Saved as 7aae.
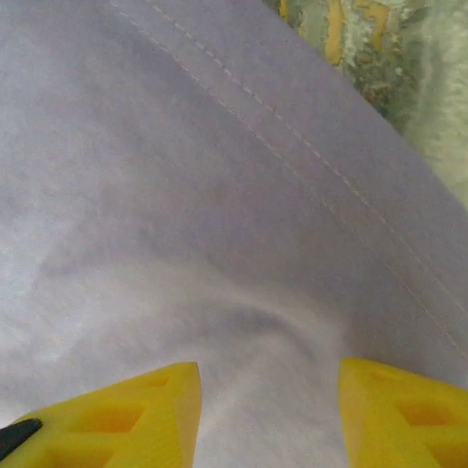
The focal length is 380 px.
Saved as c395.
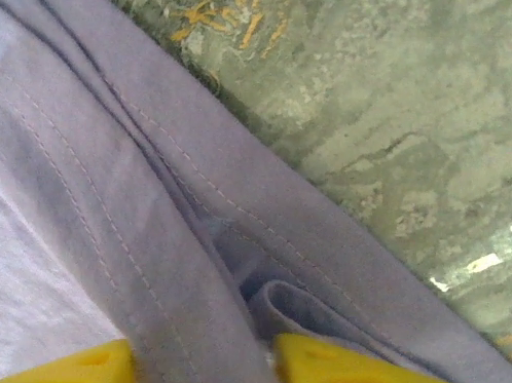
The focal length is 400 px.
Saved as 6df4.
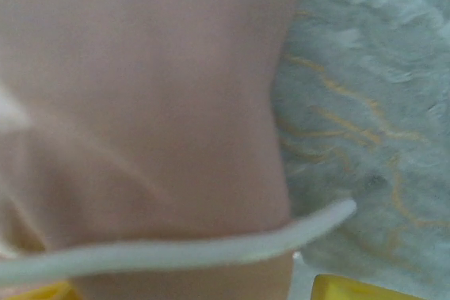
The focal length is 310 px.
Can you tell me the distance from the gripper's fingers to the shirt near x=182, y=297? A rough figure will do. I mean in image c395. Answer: 2 centimetres
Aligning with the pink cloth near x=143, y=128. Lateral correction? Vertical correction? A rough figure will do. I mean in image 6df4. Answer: Left: 2 centimetres and up: 5 centimetres
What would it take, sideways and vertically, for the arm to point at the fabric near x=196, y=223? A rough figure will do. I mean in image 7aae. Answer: Left: 2 centimetres and up: 3 centimetres
